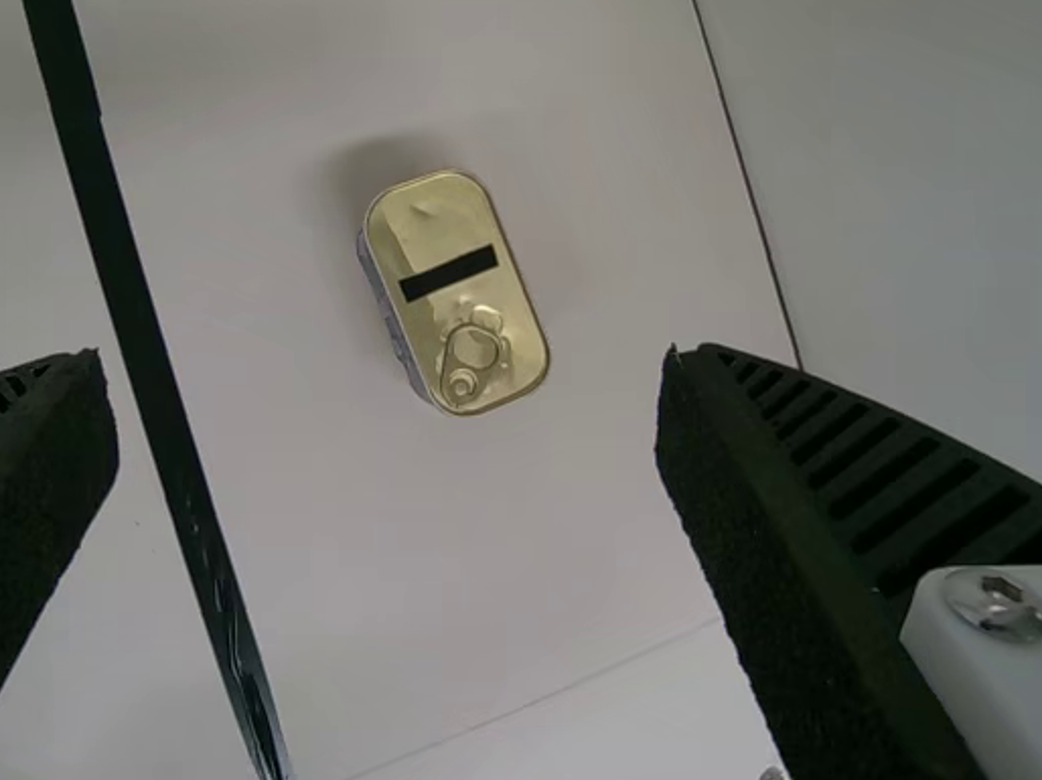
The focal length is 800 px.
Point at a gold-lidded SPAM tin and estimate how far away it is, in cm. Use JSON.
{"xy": [451, 298], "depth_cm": 33.0}
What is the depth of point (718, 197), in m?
0.414
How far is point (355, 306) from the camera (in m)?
0.366
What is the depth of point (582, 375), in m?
0.390
